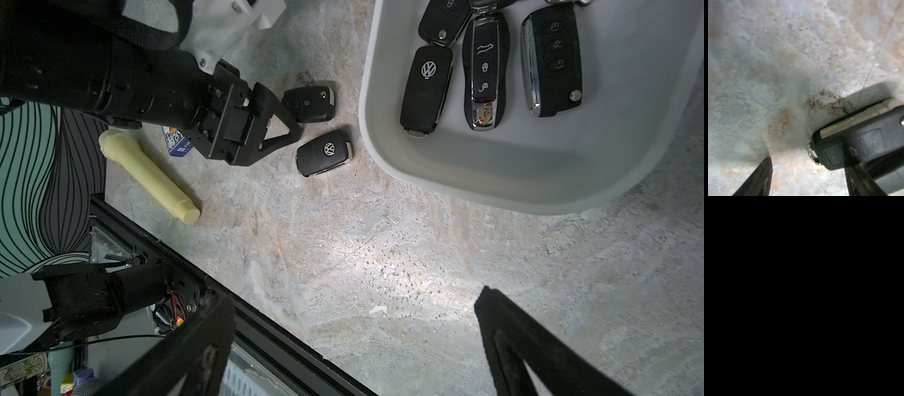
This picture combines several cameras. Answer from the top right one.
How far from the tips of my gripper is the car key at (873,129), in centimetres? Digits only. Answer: 6.0
